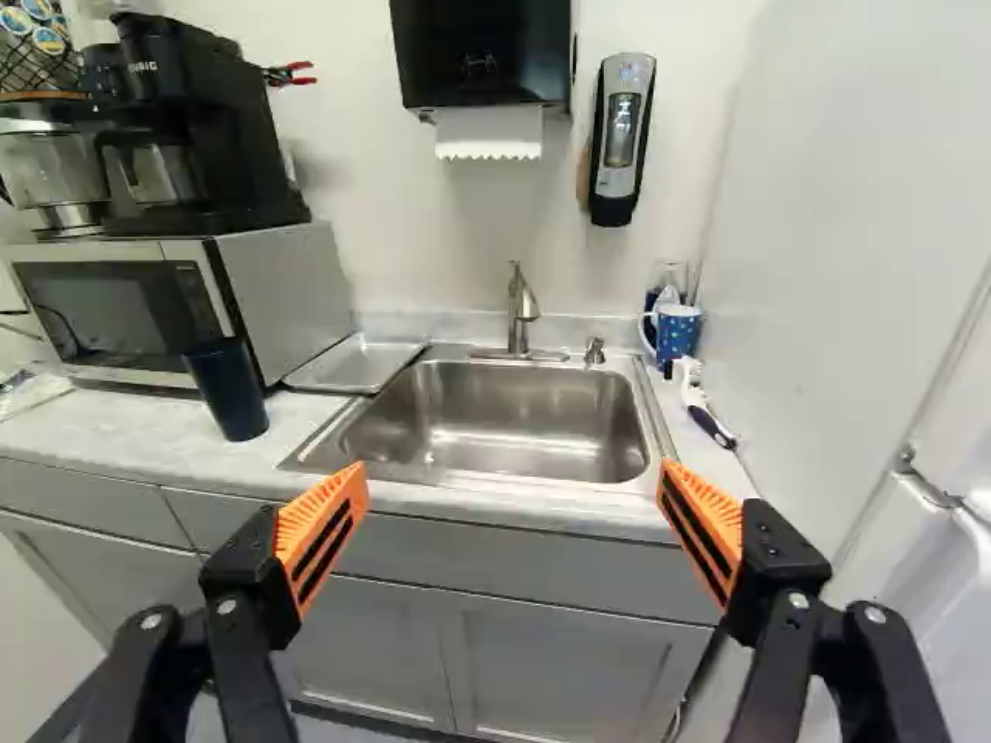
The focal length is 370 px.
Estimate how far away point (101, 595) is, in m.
0.86
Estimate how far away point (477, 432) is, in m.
0.95
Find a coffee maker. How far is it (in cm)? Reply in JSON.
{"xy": [157, 124], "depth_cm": 62.3}
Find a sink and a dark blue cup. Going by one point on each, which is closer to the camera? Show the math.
Sink: at (491, 421), depth ≈ 95.5 cm
Dark blue cup: at (229, 387), depth ≈ 58.3 cm
Compare the depths: 58.3 < 95.5
Closer: dark blue cup
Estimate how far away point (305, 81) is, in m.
0.73
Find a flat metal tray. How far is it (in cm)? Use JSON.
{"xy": [356, 364], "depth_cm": 91.9}
